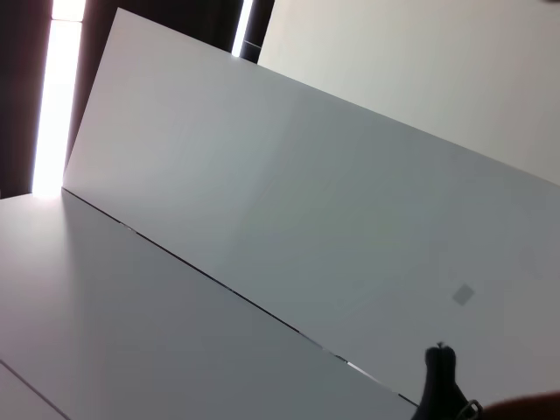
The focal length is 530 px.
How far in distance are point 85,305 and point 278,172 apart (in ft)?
1.22

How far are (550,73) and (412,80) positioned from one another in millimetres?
393

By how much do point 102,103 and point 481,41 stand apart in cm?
114.6

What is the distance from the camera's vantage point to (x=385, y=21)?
1738 mm

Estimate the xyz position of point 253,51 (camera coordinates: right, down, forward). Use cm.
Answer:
(-10.8, -82.4, 273.3)

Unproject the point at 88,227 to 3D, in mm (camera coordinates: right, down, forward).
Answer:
(-348, 28, 1005)

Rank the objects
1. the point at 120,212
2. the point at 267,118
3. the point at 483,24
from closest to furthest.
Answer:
the point at 267,118 → the point at 120,212 → the point at 483,24

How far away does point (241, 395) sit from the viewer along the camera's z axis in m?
0.74

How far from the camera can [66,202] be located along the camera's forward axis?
1061 millimetres

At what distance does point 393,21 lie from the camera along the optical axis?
1727mm

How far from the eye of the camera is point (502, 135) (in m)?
1.62

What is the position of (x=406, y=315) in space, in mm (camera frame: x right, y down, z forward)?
(208, 163, 843)

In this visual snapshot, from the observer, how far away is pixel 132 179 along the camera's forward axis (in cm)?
104.3

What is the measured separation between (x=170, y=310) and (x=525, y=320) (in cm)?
53.2

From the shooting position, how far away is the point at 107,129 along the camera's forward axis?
105.4 centimetres

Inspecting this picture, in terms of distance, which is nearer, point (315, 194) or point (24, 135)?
point (315, 194)

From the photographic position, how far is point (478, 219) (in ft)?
2.58

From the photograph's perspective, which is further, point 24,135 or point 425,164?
point 24,135

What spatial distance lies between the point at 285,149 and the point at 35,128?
1456 millimetres

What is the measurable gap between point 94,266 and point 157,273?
10.5 cm

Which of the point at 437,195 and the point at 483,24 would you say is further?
the point at 483,24

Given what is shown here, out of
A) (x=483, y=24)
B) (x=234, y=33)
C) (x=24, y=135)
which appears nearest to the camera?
(x=483, y=24)

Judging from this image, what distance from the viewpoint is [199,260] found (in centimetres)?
99.8
